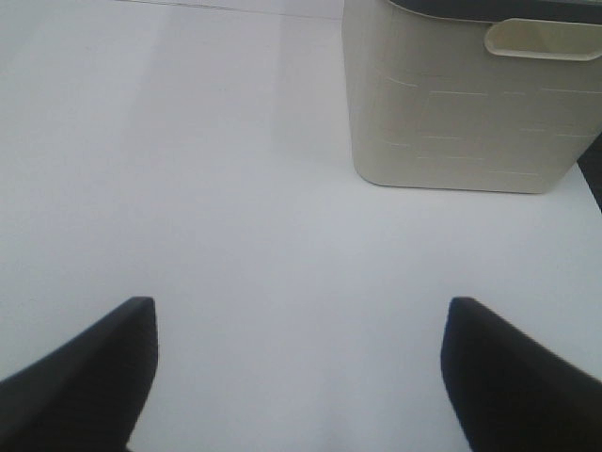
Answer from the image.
**Question:** Which direction and how far sideways to align the fingertips with the beige bin @ <461, 104> (mm)?
**Answer:** 142 millimetres right

**Question:** The beige bin @ <461, 104> — how far ahead of the fingertips along the approach axis (mm)?
**Answer:** 301 millimetres

